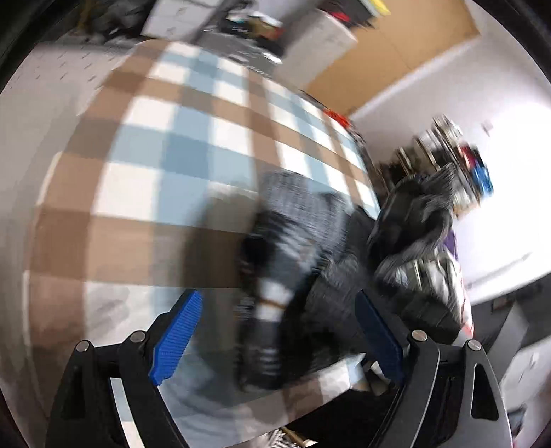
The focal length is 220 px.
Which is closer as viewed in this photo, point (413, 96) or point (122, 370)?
point (122, 370)

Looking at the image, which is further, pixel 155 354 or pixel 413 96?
pixel 413 96

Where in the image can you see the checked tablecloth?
[164,151]

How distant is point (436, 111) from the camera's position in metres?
1.353

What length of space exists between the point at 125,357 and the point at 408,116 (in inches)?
90.62

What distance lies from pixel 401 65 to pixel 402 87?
0.255 m

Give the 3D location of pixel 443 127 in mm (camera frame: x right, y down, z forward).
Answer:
(1245, -734, 1137)

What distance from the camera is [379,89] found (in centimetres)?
177.9

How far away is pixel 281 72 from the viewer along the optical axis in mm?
1220

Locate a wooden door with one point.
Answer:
[401,52]

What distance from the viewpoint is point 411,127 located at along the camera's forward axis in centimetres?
158.5

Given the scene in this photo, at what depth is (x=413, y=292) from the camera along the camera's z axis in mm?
185

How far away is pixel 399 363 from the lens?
0.056m

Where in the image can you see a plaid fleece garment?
[277,275]

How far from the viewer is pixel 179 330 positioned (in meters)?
0.079

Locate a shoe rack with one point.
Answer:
[469,162]

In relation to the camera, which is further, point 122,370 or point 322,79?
point 322,79

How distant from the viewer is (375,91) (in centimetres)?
181.2

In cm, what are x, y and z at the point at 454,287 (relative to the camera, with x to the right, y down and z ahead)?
(55.1, 18.8, 47.7)

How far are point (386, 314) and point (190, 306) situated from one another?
3.50 inches
